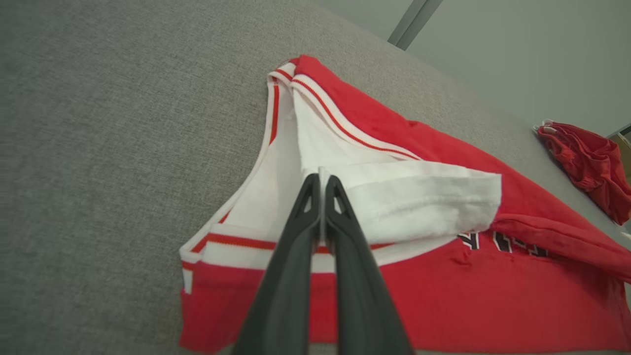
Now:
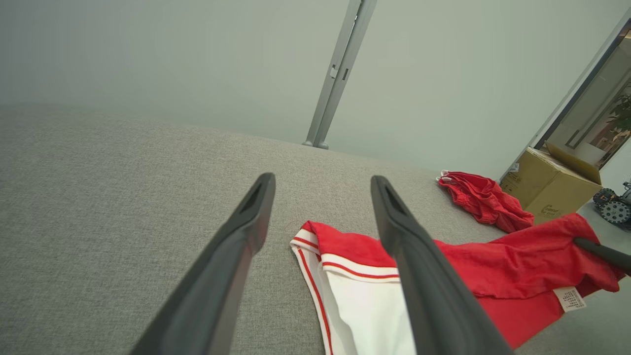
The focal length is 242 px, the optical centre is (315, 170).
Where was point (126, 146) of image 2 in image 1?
out of view
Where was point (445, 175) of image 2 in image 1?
[549, 125]
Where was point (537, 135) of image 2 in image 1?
out of view
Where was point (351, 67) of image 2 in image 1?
out of view
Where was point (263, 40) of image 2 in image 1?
out of view
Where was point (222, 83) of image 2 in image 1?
out of view
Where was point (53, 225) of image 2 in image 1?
[135, 30]
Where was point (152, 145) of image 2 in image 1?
out of view
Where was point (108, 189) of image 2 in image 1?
[195, 12]
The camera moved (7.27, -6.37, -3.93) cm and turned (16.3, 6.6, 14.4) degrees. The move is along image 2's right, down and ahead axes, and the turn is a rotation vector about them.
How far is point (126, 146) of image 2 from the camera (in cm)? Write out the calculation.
Match in image 1: out of view, so can't triangulate
Estimated depth ≈ 31.7 cm
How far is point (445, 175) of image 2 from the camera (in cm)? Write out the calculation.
Match in image 1: (549, 125)
Lens distortion: too large to triangulate
Estimated depth ≈ 53.3 cm
